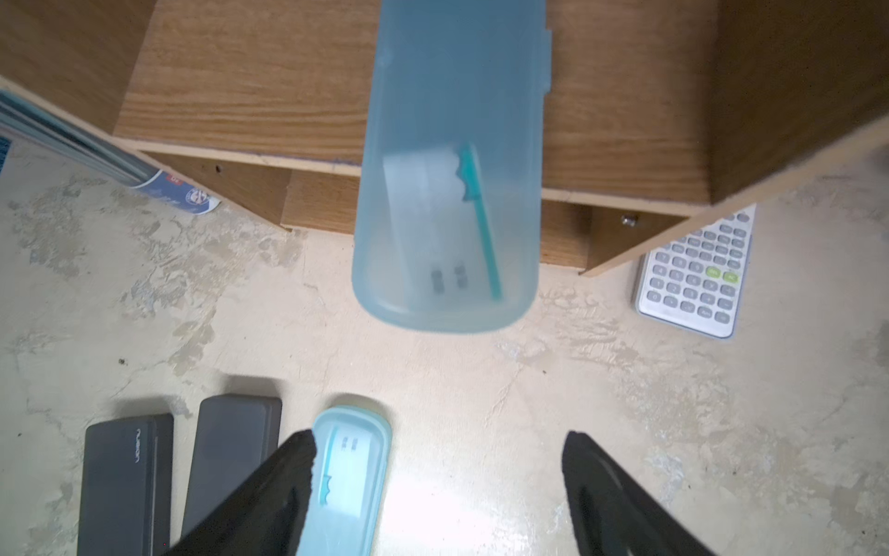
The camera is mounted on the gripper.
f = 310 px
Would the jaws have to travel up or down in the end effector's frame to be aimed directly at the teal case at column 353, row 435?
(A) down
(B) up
(A)
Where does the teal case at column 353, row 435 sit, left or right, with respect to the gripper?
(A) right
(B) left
(B)
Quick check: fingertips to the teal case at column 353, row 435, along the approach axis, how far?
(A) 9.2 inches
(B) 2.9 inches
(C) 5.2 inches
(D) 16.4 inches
(C)
